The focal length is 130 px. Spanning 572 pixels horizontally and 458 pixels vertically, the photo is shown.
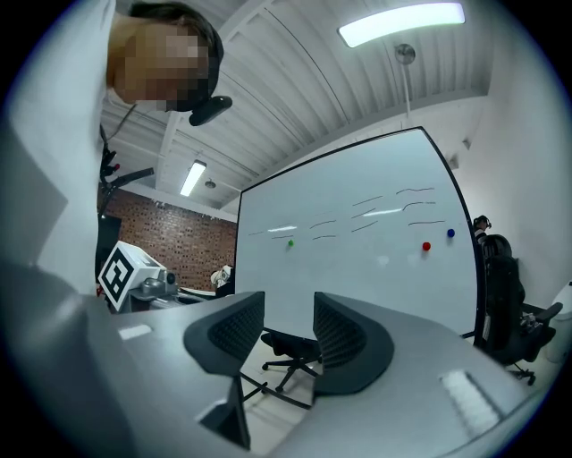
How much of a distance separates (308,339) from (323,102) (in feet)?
6.56

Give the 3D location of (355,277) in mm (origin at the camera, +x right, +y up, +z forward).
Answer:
(240, -181, 431)

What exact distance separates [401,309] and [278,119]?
6.517 feet

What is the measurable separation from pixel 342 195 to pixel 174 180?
3393mm

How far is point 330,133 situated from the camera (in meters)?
1.53

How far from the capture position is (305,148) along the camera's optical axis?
176.5 cm

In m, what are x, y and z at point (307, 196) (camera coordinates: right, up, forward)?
(0.098, 0.144, 0.632)

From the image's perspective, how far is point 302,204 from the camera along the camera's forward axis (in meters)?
0.64

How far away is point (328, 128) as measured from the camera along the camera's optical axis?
4.863 feet

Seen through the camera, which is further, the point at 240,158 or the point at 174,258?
the point at 174,258

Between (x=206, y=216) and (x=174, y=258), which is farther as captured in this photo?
(x=206, y=216)

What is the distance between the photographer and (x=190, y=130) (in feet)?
4.59

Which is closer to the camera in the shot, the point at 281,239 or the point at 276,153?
the point at 281,239

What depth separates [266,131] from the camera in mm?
1575

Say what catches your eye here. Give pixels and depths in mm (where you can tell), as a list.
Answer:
- whiteboard [357, 259]: 443 mm
- office chair [290, 344]

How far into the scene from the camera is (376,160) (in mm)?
481

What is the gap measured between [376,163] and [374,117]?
4.472 ft

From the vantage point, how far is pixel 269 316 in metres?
0.58
